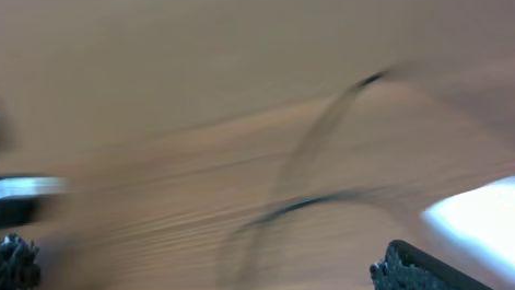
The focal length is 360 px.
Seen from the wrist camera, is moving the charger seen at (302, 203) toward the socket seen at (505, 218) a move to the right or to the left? Right
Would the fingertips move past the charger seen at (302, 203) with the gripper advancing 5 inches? No
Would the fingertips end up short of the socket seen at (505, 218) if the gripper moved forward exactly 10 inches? No
